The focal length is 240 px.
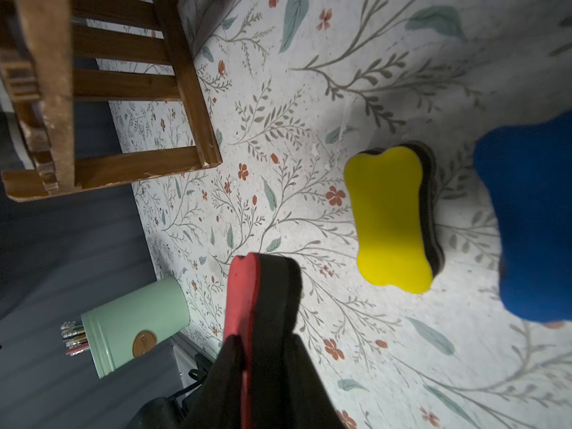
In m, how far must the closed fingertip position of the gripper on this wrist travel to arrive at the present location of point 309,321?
0.134

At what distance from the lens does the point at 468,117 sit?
116 millimetres

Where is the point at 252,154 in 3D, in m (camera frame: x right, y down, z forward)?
(-0.032, -0.053, 0.223)

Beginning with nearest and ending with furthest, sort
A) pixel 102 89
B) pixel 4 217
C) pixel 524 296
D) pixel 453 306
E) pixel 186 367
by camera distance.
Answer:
pixel 524 296 < pixel 453 306 < pixel 102 89 < pixel 4 217 < pixel 186 367

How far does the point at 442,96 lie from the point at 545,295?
0.283 ft

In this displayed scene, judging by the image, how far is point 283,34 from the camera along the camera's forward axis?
0.171 metres

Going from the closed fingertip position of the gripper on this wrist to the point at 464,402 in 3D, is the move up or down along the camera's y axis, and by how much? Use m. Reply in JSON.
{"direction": "down", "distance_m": 0.050}

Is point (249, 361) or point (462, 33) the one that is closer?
point (249, 361)

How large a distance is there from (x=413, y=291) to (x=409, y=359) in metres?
0.060

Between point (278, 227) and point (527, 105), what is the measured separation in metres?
0.164

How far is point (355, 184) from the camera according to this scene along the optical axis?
14.0 centimetres

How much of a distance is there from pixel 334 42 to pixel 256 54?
7.3cm

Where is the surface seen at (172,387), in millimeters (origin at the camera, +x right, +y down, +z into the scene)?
(-313, 441, 640)

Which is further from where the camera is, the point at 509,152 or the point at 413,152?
the point at 413,152

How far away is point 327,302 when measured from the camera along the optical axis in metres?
0.199

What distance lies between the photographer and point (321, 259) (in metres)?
0.193

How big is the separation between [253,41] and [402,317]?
0.217 m

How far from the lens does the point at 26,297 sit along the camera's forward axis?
45.1cm

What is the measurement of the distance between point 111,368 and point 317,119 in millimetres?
476

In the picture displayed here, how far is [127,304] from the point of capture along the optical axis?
0.409 meters

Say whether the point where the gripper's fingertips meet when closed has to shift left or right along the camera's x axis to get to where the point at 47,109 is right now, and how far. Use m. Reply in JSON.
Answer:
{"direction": "left", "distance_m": 0.083}

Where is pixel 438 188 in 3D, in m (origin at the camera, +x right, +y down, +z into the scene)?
(0.078, -0.012, 0.131)

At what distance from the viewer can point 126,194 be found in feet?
1.912

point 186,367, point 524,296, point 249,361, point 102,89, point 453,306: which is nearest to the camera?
point 249,361

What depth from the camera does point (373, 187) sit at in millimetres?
133

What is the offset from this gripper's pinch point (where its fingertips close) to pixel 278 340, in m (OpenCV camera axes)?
(0.005, -0.008, -0.010)
